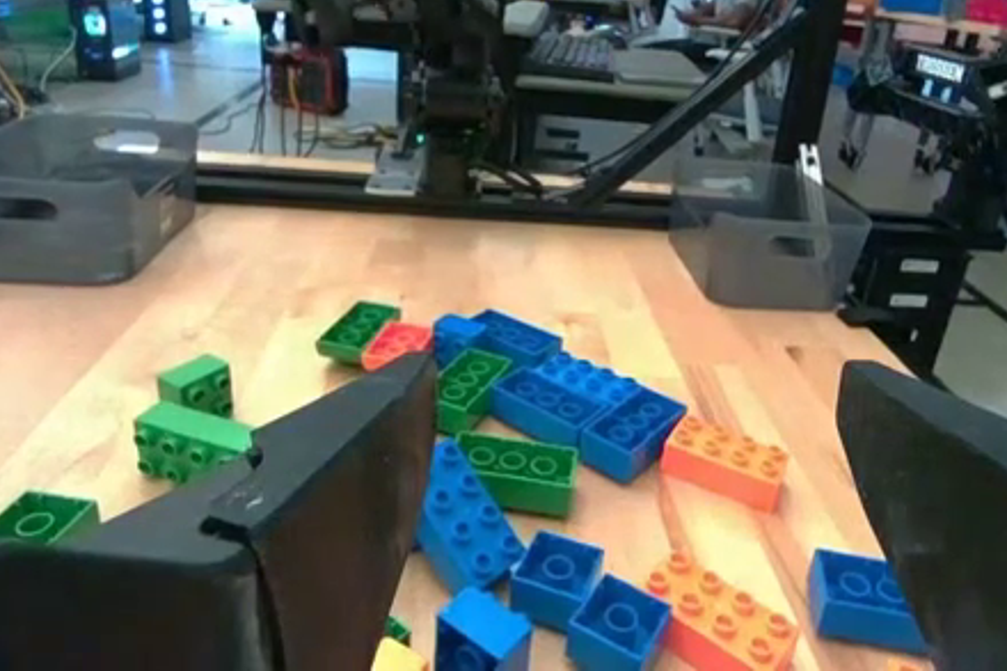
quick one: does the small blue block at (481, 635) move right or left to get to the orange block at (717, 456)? right
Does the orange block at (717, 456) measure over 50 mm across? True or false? false
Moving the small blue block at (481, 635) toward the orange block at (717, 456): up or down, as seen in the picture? up
